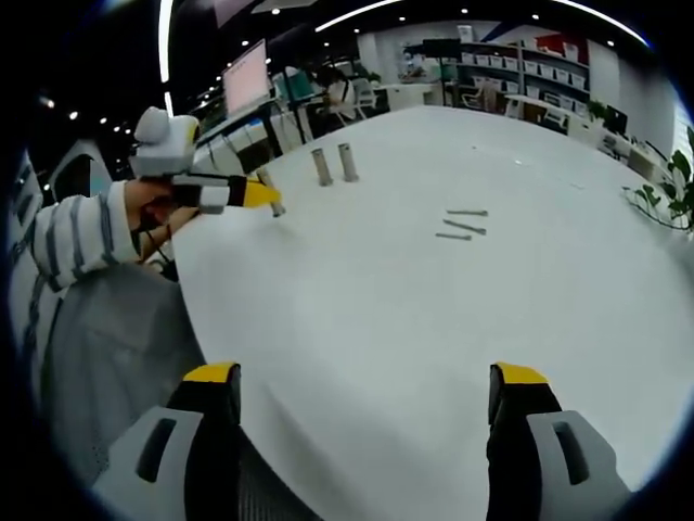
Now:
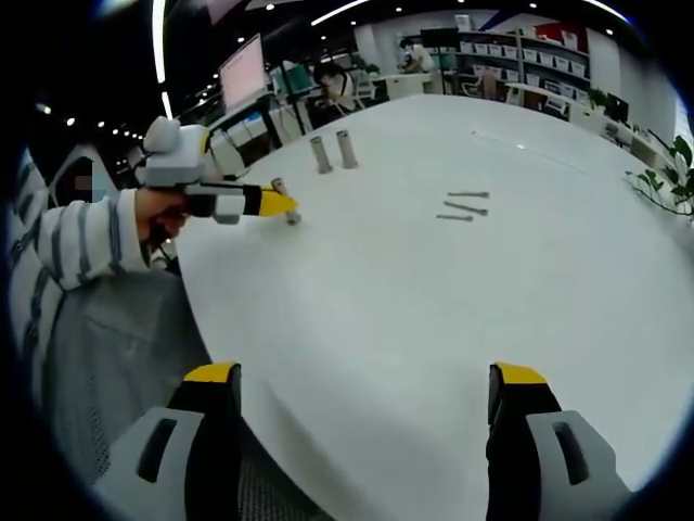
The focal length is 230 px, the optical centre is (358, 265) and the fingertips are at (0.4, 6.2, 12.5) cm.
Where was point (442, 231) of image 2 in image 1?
[441, 249]
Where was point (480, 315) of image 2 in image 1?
[478, 330]
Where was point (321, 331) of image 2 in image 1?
[318, 341]
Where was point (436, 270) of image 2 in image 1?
[435, 288]
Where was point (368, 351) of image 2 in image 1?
[365, 362]
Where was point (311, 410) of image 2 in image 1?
[309, 417]
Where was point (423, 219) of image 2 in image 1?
[422, 236]
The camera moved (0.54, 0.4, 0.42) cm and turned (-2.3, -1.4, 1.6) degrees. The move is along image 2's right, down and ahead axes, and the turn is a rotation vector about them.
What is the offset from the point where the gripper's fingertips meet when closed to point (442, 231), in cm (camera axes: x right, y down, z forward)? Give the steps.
Same point in image 1: (441, 249)
Lens distortion: small
With the camera's turn undone = (441, 249) rotated by (2.3, 1.4, -1.6) degrees = (447, 237)
Disparity in y = 237 − 231 = 6 px, too small to triangulate
Depth ≈ 21.7 cm
Right of the camera ≈ 8.4 cm
Down from the camera ≈ -3.4 cm
From the fingertips = (right, down, depth) − fingertips = (8.4, -3.4, 21.7) − (0.4, 6.2, 12.5) = (8.0, -9.6, 9.2) cm
Between the fingers? no
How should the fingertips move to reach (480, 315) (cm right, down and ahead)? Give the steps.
Same point in image 1: (478, 330)
Lens distortion: too large to triangulate
Depth ≈ 15.1 cm
Right of the camera ≈ 9.1 cm
Down from the camera ≈ 3.7 cm
From the fingertips = (right, down, depth) − fingertips = (9.1, 3.7, 15.1) − (0.4, 6.2, 12.5) = (8.7, -2.5, 2.6) cm
Between the fingers? no
